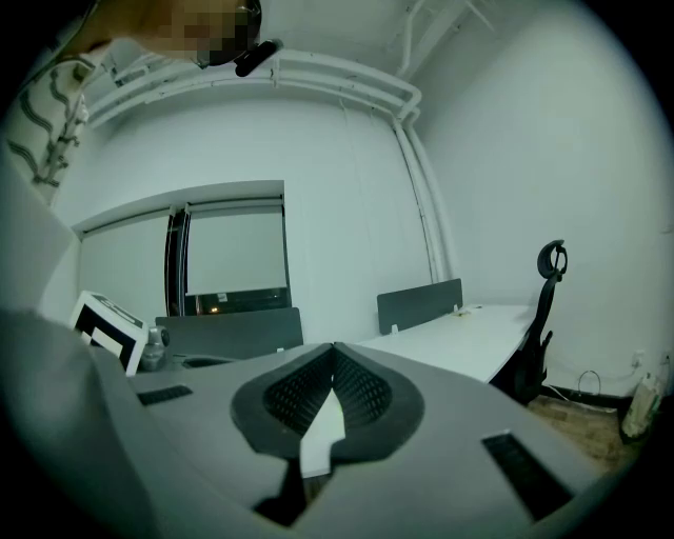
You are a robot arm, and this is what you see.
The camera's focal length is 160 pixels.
How far from the camera would you say point [229, 174] is, in m?

0.807

How far from the camera would you say point [373, 212] is, in m?

1.075

How far from the camera would you say point [421, 174] is, in m?

1.290

How far from the camera would you say point [228, 214] is, in m?

0.950

How far from the camera would you say point [463, 232] is, in m?

1.120

How far from the camera would you say point [471, 308] is, in m?

0.992

How far is point [244, 271] from me, looking through this camera, in m?

0.947

Determine the distance from point [228, 214] to point [373, 212]. In m, please.

1.015

